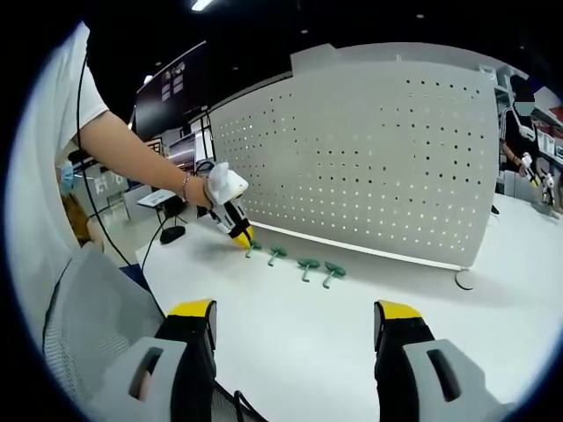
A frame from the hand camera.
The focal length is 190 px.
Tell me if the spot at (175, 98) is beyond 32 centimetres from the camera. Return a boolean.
True
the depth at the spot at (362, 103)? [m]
Close to 0.260 metres.
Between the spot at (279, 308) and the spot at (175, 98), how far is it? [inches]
I'd say 35.5 inches.
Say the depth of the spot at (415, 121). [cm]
Estimated at 22.2 centimetres.
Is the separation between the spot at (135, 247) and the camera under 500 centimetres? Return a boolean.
True
